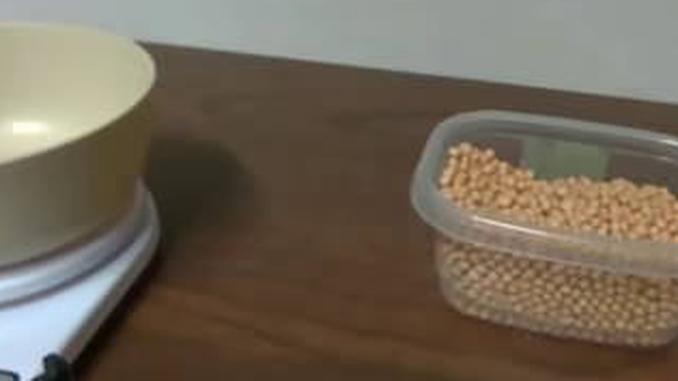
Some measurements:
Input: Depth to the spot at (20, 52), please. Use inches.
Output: 16.1
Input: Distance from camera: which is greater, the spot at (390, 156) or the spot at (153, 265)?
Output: spot at (390, 156)
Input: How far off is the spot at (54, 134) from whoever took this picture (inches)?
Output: 16.3
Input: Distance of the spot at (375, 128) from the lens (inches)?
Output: 20.9
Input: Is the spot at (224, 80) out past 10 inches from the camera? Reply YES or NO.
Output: YES
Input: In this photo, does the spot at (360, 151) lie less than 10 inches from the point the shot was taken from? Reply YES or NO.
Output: NO
